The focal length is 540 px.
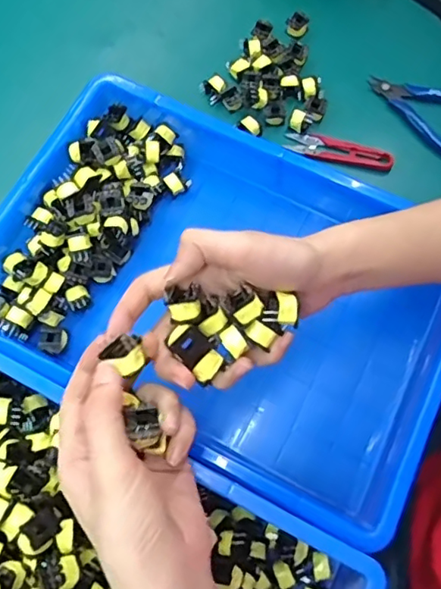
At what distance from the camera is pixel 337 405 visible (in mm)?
451

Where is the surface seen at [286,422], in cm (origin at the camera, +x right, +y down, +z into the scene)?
(5.5, 10.1, 45.0)

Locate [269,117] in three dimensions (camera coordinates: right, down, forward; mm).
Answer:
(48, -171, 505)

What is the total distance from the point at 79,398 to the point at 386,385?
250mm

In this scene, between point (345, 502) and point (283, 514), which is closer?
point (283, 514)

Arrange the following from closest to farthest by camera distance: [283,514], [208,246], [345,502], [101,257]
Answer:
[208,246] → [283,514] → [345,502] → [101,257]

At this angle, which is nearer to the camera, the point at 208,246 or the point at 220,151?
the point at 208,246

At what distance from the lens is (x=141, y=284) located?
334 mm

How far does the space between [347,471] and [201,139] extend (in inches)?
12.05

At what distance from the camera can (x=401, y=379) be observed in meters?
0.446

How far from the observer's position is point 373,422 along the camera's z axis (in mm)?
444

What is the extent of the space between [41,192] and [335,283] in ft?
0.885

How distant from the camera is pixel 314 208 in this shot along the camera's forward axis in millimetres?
485

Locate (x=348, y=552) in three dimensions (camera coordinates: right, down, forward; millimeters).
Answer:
(79, 154, 342)

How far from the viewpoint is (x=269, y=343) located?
0.334 meters

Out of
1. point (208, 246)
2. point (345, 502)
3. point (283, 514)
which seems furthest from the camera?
point (345, 502)

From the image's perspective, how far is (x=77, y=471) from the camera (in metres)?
0.296

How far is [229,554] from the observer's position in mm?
375

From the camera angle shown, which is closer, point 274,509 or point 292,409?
point 274,509

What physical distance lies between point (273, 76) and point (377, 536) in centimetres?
39.7

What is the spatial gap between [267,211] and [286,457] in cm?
21.5

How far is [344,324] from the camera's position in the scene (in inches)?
18.12

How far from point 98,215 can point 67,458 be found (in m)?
0.208
